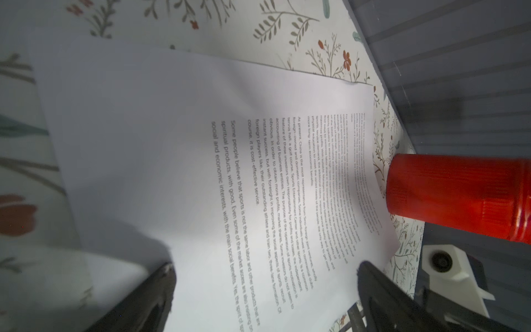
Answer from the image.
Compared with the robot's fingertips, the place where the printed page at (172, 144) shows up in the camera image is higher.
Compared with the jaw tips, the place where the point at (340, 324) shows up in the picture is lower.
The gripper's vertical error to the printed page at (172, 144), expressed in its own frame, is 0.055 m up.
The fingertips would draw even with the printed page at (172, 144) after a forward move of 0.027 m.
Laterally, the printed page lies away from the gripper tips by 0.046 m left.
